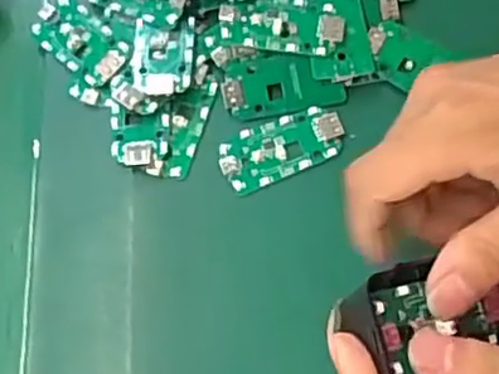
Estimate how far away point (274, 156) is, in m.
0.375
